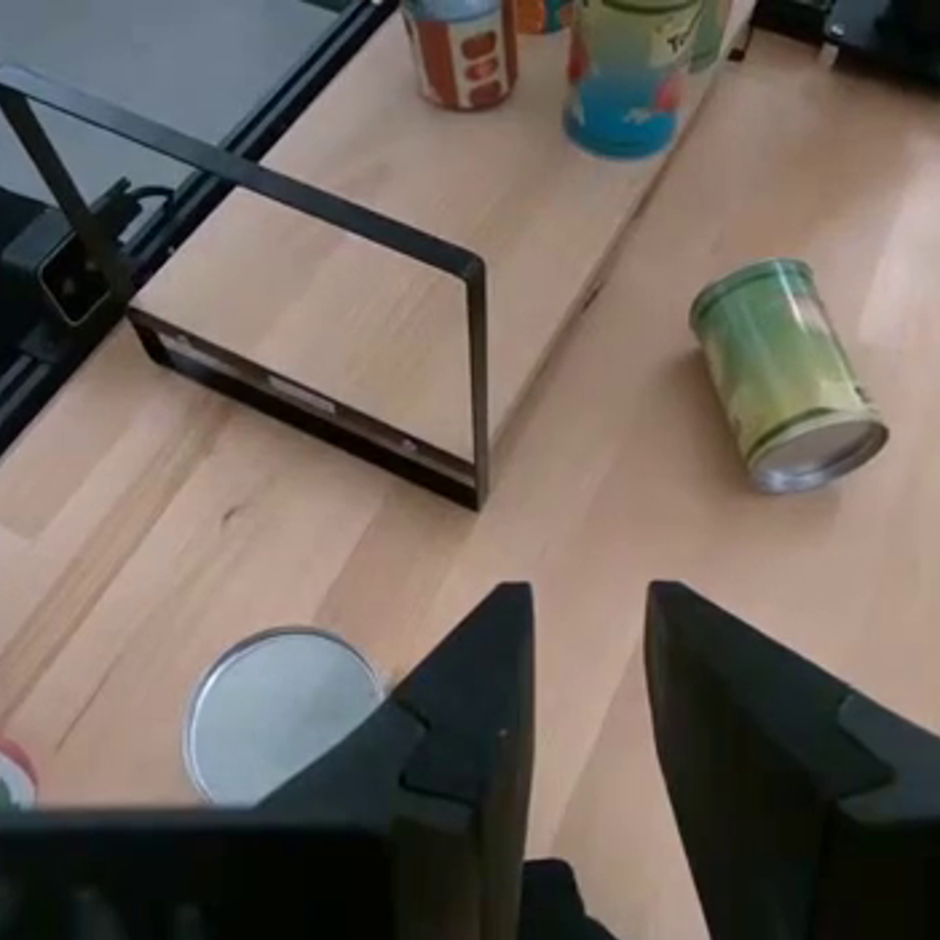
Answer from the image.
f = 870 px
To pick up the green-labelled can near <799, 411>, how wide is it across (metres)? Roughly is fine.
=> 0.06 m
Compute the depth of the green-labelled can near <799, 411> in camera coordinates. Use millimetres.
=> 393 mm
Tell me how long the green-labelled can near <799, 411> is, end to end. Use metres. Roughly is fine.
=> 0.11 m
